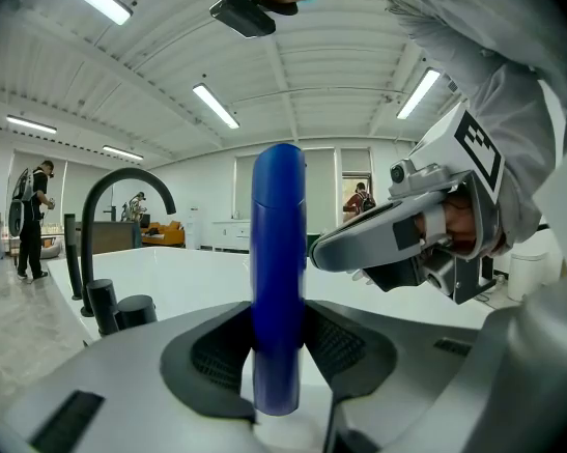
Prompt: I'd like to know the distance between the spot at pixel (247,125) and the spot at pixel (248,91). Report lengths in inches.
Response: 39.1 in

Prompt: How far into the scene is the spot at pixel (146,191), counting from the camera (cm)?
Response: 415.9 cm

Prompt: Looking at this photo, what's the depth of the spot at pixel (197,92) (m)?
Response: 1.562 m

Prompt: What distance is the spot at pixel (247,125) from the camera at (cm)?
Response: 300.5 cm

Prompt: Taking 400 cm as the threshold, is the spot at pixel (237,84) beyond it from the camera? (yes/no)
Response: no

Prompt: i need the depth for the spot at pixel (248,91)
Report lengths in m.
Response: 2.036 m

